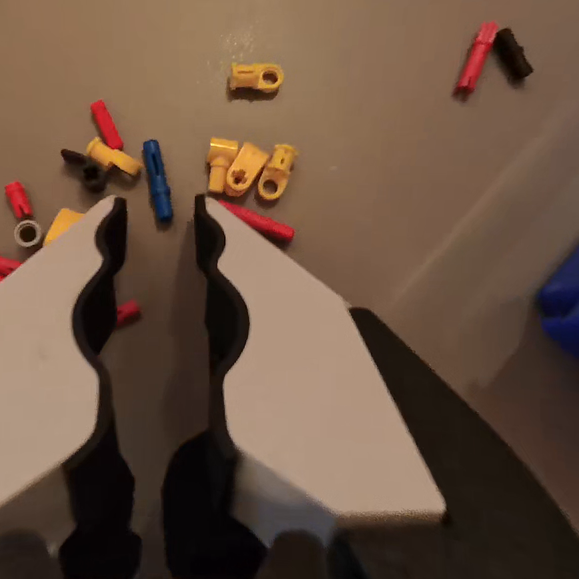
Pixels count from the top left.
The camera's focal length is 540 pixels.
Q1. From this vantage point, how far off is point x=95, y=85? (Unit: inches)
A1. It's roughly 6 inches from the lens.

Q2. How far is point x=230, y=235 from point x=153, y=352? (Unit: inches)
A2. Just about 2 inches.

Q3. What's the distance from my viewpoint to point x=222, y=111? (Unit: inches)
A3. It's 6 inches away.

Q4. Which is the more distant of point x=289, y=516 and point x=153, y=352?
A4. Probably point x=153, y=352.

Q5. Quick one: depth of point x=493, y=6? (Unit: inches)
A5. 7 inches, roughly.

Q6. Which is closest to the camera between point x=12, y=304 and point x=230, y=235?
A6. Point x=12, y=304 is the nearer one.

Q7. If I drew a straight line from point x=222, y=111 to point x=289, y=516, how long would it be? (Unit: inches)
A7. They're about 5 inches apart.

